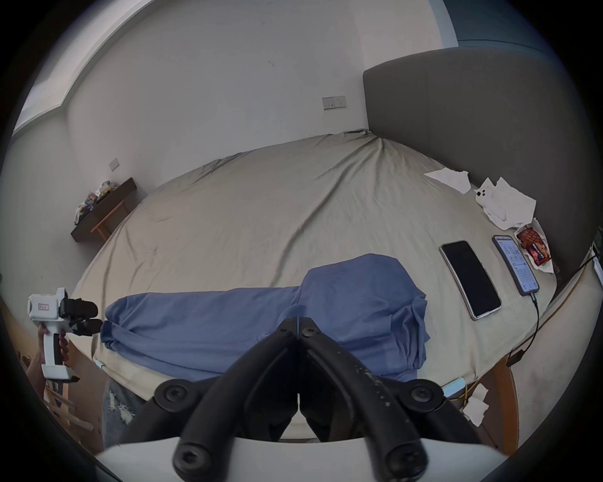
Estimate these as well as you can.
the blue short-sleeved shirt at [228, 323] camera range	0.239 metres.
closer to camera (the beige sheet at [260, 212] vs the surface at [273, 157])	The beige sheet at [260, 212].
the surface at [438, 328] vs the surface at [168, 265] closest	The surface at [438, 328].
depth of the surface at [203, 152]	1.213 metres.
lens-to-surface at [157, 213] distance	0.716 metres.
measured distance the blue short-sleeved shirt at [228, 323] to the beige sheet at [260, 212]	0.315 metres.
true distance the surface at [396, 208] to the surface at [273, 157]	0.764 metres.
